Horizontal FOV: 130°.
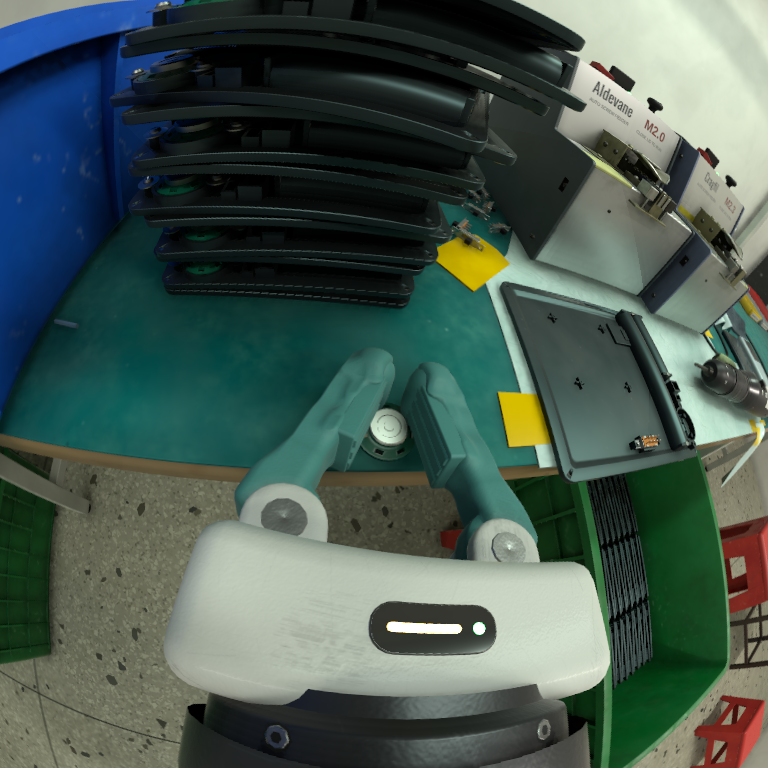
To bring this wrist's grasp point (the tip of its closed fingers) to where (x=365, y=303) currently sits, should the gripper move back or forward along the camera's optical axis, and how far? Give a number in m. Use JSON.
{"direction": "forward", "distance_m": 0.029}

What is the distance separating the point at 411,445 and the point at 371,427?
17 mm

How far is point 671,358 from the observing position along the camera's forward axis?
213mm

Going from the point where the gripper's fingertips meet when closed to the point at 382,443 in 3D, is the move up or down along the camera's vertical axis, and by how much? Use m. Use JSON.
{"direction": "down", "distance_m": 0.022}

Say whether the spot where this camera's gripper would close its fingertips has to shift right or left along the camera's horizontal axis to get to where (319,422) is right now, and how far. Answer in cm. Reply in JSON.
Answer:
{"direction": "left", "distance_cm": 2.2}

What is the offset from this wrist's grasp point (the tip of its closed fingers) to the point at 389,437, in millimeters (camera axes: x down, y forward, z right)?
(20, -6, -3)

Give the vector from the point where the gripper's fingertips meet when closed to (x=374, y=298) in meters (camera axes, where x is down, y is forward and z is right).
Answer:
(-0.038, 0.030, -0.009)

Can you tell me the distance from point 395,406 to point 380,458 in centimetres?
2.2

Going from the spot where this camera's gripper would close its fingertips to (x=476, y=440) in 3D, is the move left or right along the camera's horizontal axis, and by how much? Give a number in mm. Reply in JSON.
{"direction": "right", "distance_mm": 23}

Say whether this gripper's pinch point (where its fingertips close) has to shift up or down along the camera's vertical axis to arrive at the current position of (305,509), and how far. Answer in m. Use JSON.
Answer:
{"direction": "down", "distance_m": 0.027}

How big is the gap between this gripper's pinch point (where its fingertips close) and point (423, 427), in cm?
2.5

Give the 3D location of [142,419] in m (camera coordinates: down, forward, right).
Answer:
(0.013, 0.102, -0.089)

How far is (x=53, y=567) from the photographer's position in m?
0.494

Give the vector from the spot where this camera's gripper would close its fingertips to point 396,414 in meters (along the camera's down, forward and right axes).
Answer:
(0.013, -0.001, -0.001)

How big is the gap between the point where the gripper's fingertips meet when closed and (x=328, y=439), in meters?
0.046

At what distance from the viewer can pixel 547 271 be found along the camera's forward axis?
0.704 feet

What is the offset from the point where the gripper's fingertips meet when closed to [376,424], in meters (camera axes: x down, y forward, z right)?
(0.016, -0.005, -0.008)

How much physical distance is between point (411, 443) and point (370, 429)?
0.054 feet

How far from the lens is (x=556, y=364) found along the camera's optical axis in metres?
0.162

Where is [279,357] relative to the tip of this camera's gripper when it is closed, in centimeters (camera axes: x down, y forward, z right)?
(-0.9, 0.7, -4.7)
